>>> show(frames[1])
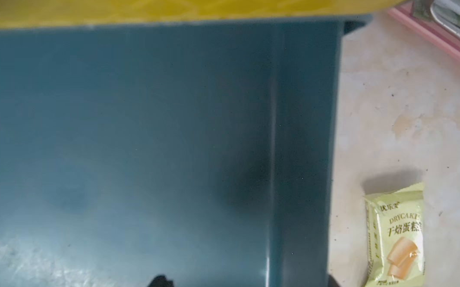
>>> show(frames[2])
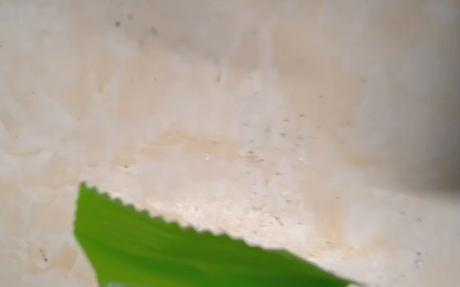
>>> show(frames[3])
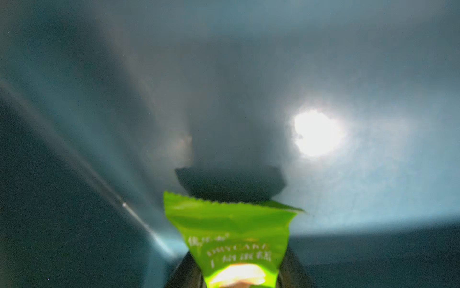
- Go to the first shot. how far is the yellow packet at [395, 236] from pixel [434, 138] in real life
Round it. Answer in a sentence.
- distance from pixel [434, 138] to the yellow packet at [395, 236] is roughly 8 centimetres
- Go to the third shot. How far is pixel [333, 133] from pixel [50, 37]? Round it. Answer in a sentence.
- Measured point to point, pixel [333, 133] and pixel [50, 37] are 9 centimetres apart.
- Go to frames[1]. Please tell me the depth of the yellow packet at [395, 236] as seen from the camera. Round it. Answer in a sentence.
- Seen from the camera, the yellow packet at [395, 236] lies at a depth of 23 centimetres.
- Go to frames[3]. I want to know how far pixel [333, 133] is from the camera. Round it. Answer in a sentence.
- Measured from the camera, pixel [333, 133] is 6 centimetres away.
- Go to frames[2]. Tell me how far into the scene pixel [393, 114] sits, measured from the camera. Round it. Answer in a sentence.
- The depth at pixel [393, 114] is 22 centimetres.
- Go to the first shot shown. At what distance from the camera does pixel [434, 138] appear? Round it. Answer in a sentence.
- The range from the camera to pixel [434, 138] is 24 centimetres.
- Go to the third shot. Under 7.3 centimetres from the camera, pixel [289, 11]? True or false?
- true
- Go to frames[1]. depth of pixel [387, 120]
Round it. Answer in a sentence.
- Pixel [387, 120] sits 23 centimetres from the camera.
